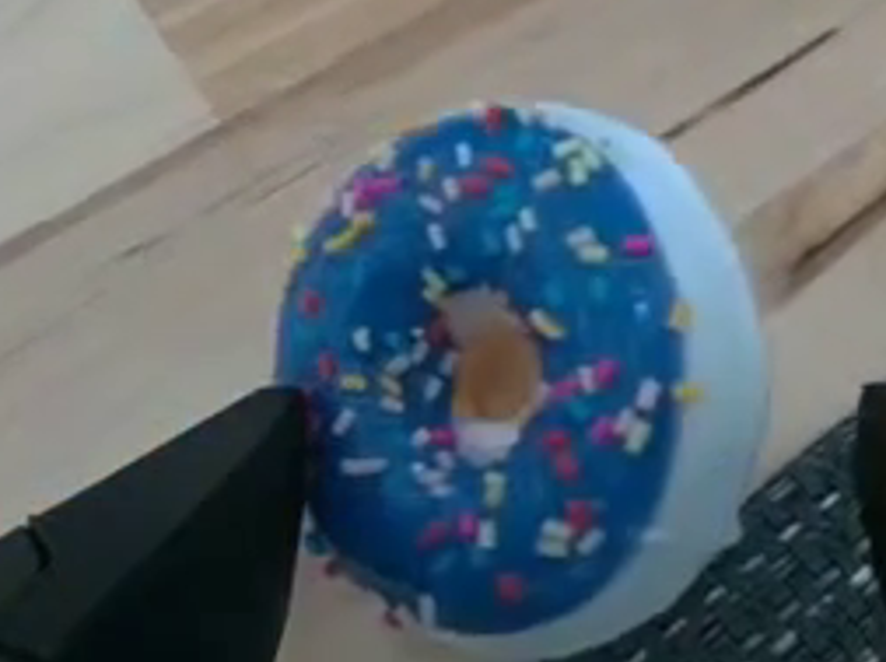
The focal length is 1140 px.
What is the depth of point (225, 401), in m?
0.12
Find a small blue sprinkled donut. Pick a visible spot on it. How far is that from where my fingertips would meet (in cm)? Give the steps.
Where the fingertips would meet: pixel (593, 445), depth ~ 11.0 cm
Small blue sprinkled donut: pixel (530, 520), depth ~ 9.7 cm
Ahead = object depth - fingertip depth = 9.7 - 11.0 = -1.3 cm
Right of the fingertips ~ -0.6 cm
Down from the fingertips ~ 0.4 cm
Distance = sqrt(ahead**2 + right**2 + down**2) = sqrt((-1.3)**2 + (-0.6)**2 + 0.4**2) = 1.5 cm
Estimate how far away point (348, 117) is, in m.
0.13
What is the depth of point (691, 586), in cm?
11.4
